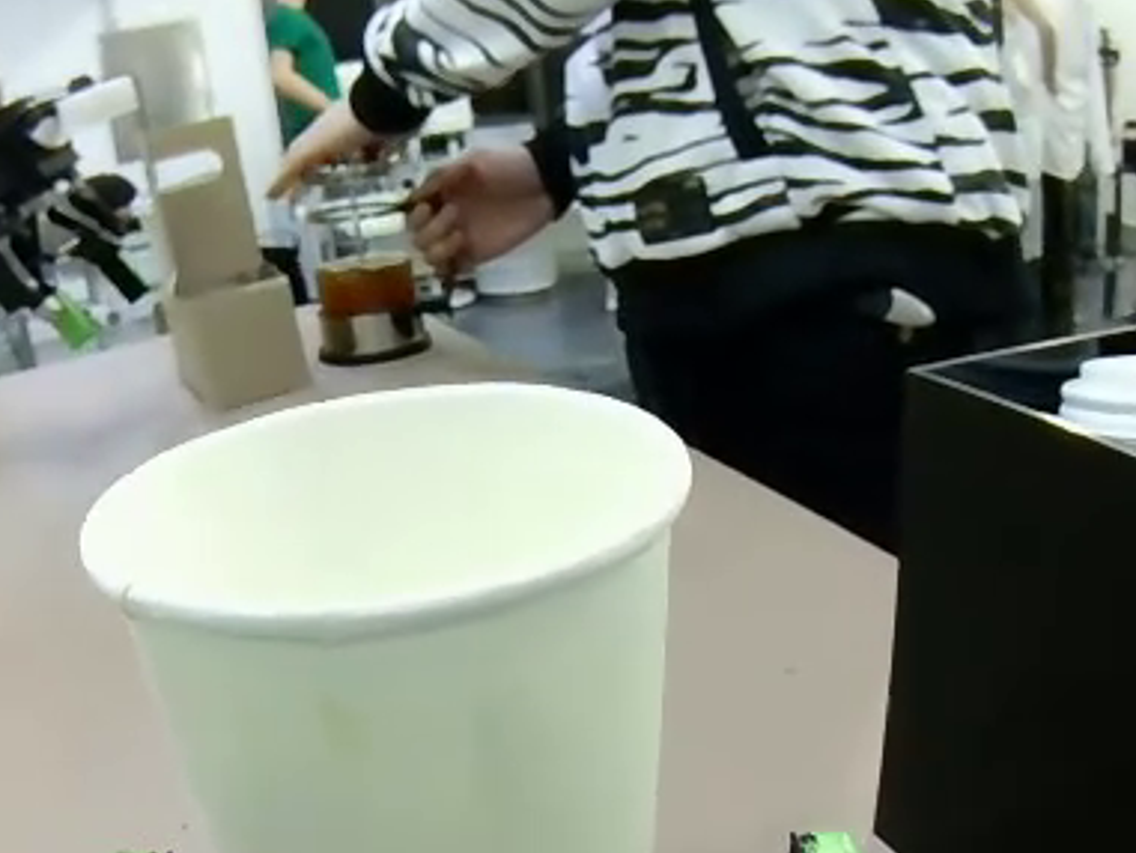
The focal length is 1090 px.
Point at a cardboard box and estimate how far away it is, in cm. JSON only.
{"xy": [237, 332], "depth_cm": 81.9}
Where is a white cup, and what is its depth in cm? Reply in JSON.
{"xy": [469, 615], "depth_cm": 12.0}
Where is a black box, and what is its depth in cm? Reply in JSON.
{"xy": [1131, 720], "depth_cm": 19.3}
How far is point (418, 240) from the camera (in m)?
0.89
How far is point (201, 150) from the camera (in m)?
0.83
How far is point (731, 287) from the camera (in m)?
0.62
